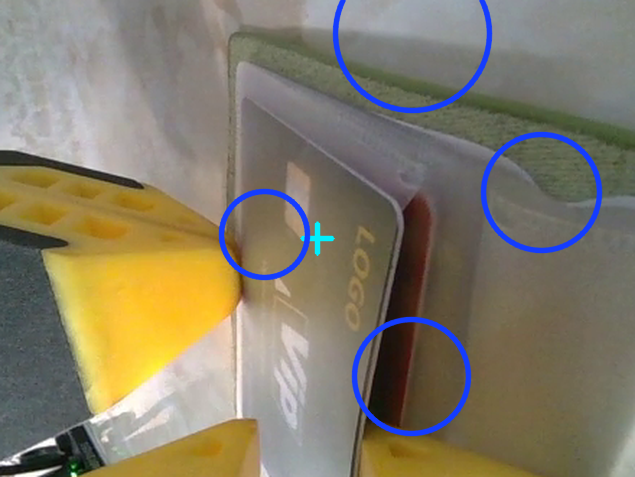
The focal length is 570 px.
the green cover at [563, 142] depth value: 7 centimeters
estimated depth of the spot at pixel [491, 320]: 8 centimeters
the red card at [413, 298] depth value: 9 centimeters
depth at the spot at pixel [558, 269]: 7 centimeters
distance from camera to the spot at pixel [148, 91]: 17 centimeters
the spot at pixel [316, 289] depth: 10 centimeters
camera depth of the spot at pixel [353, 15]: 9 centimeters
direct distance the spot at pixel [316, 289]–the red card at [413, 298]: 2 centimeters
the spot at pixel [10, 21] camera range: 31 centimeters
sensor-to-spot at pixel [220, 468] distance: 7 centimeters
